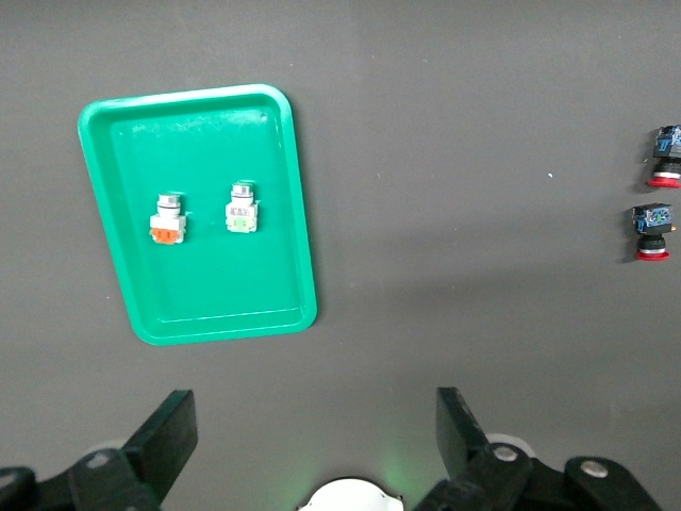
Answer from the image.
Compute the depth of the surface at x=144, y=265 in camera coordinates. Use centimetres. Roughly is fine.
58
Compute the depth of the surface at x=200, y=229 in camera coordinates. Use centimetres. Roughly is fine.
57
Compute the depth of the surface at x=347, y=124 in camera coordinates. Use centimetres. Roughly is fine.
53
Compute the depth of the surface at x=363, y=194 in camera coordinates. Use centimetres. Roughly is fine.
56
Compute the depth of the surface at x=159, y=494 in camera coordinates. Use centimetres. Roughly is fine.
12
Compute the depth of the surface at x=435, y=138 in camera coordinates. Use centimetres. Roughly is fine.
54
